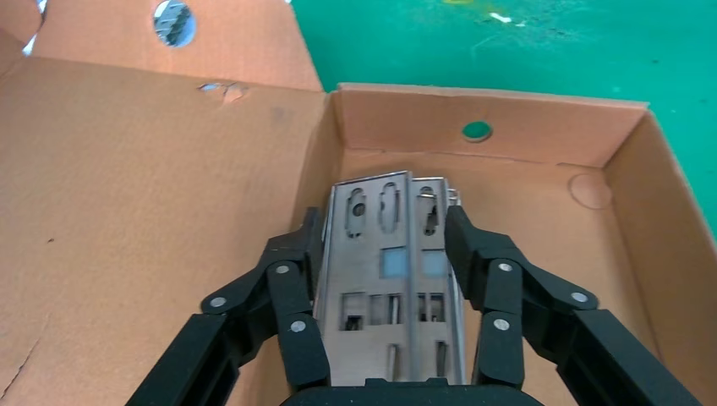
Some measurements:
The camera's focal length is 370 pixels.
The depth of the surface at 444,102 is 0.208 meters.
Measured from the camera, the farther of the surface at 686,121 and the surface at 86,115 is the surface at 686,121.
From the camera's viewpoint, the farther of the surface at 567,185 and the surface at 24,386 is the surface at 567,185.
